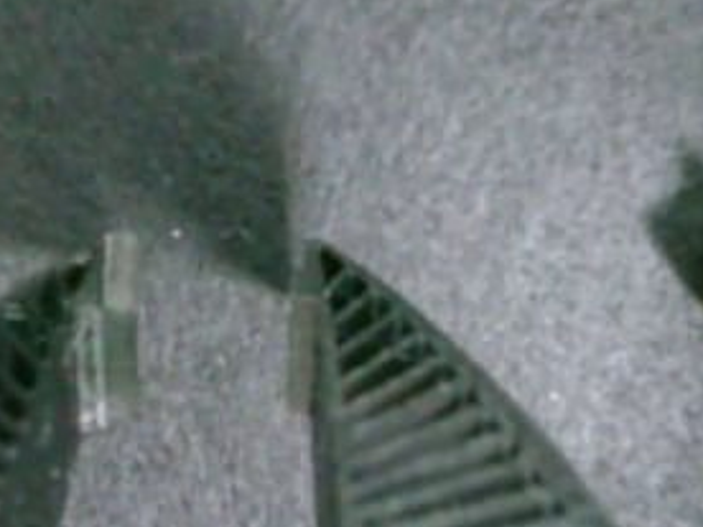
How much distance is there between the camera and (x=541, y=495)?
9.5 centimetres

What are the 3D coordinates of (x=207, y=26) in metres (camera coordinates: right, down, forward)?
(-0.015, -0.025, 0.121)

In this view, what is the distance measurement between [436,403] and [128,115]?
0.046m

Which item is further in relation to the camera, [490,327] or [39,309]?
[490,327]

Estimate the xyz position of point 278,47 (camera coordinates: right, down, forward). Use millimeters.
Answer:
(-8, -23, 122)

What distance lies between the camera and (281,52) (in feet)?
0.401

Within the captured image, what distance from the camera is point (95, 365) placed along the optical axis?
11.5cm

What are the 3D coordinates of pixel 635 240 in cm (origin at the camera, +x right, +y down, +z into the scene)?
(3.1, -0.3, 13.2)

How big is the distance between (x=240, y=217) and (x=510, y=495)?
0.047 meters

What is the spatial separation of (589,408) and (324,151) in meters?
0.043

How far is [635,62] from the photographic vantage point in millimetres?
125

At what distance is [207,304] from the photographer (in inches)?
5.17

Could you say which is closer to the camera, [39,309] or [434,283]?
[39,309]

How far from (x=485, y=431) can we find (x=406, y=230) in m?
0.034

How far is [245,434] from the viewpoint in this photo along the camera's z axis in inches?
5.40

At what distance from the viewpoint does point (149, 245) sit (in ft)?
0.422

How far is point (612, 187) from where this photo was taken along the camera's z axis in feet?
0.427

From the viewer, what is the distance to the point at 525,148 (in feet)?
0.419

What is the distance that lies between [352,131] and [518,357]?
0.108 ft

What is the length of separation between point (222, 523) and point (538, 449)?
0.054 metres
